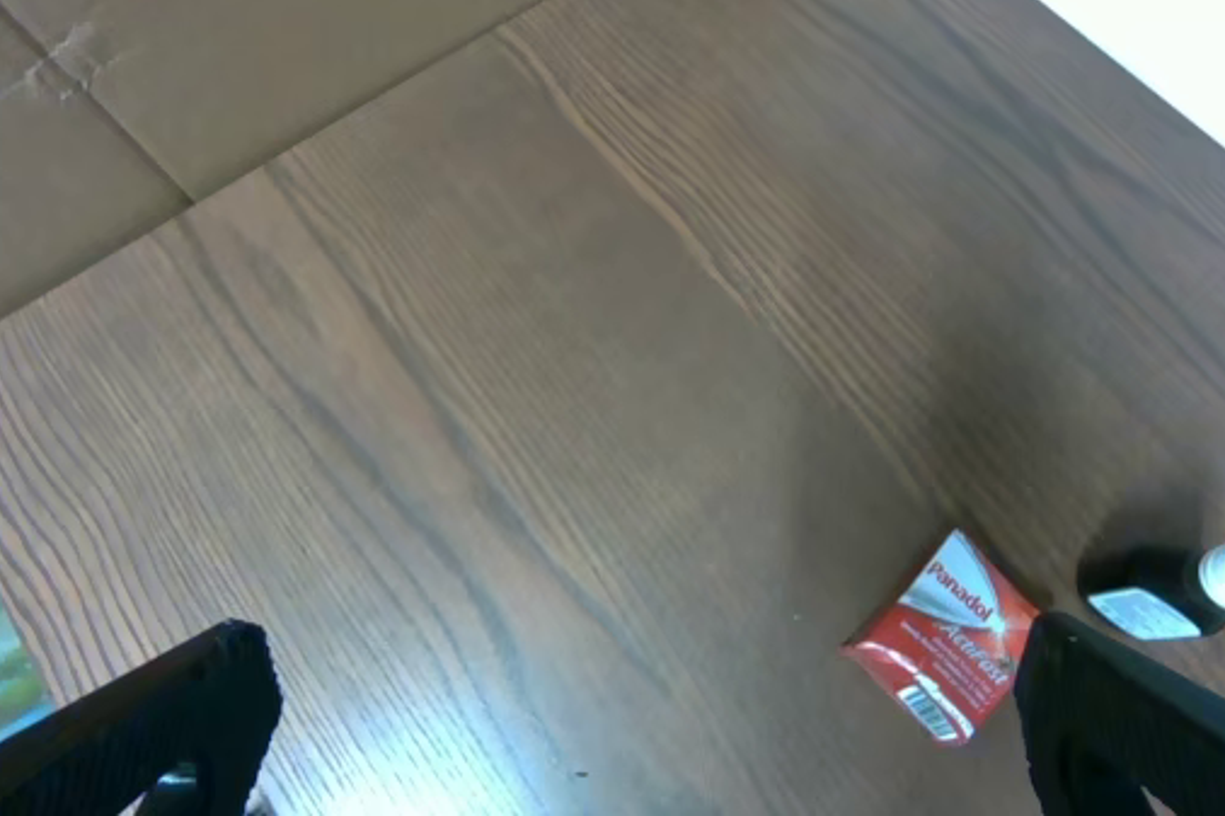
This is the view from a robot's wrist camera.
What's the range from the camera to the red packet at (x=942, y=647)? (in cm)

39.7 centimetres

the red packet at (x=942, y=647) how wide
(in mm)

85 millimetres

